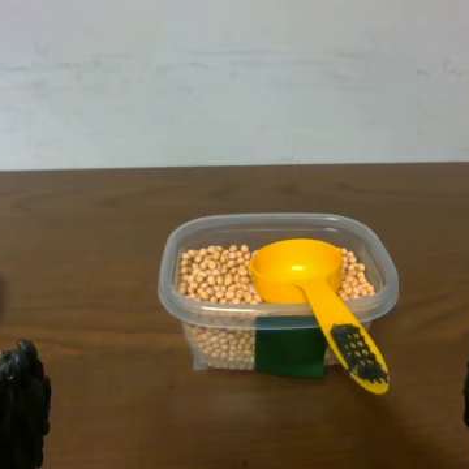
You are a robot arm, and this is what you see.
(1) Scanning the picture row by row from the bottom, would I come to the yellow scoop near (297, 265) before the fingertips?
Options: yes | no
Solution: no
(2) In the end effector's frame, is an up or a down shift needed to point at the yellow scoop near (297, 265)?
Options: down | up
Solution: down
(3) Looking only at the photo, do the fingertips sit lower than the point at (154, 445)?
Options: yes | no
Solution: no
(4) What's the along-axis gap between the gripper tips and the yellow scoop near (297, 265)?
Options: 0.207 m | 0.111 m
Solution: 0.207 m
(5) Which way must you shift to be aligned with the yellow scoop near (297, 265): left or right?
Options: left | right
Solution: right
